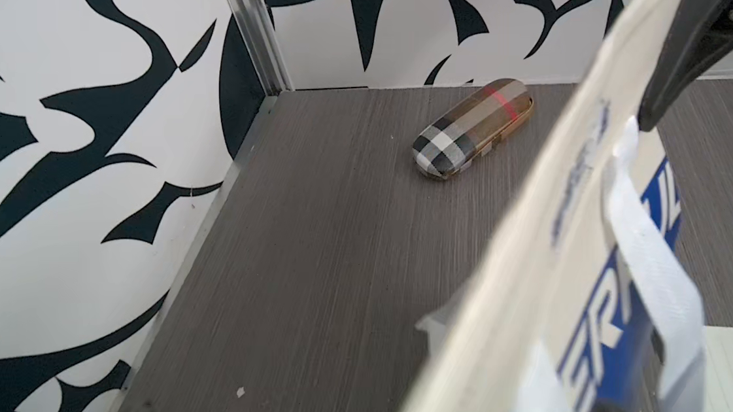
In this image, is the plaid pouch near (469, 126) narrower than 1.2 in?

no

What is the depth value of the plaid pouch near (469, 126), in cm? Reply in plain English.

Seen from the camera, the plaid pouch near (469, 126) lies at a depth of 47.9 cm.

